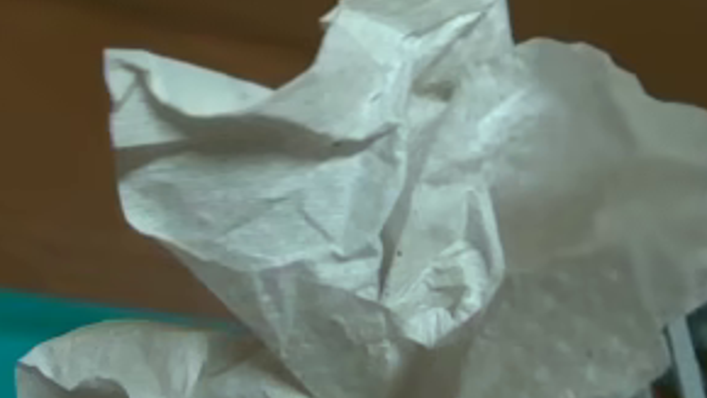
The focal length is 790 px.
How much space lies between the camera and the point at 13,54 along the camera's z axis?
417 mm

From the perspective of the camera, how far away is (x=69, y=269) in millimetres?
360

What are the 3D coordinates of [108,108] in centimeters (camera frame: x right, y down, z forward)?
(-13.1, -4.8, 41.7)

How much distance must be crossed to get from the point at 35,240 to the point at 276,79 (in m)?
0.17

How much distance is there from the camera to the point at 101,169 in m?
0.40

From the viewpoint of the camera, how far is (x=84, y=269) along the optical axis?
36.3 cm

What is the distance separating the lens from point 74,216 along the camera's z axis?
1.236 feet

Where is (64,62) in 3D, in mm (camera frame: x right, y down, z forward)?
(-157, -74, 425)

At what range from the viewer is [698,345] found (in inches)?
16.65

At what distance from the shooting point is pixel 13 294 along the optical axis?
1.086 feet

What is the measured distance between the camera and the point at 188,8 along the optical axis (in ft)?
1.52

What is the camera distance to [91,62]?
0.43 metres

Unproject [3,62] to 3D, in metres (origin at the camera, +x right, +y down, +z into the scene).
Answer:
(-0.185, -0.072, 0.412)
